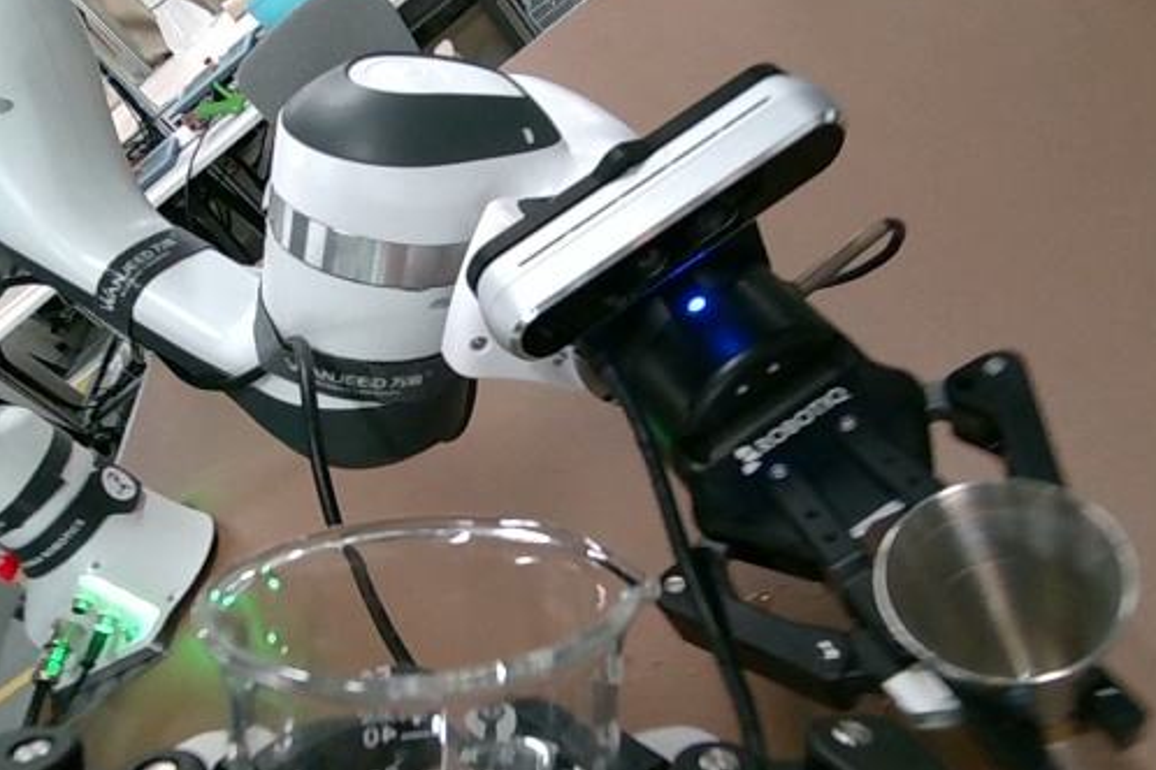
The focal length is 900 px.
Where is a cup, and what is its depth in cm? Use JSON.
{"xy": [412, 703], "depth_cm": 9.6}
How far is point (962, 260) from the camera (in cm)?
56.8
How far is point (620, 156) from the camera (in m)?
0.261
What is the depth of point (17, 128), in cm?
41.3
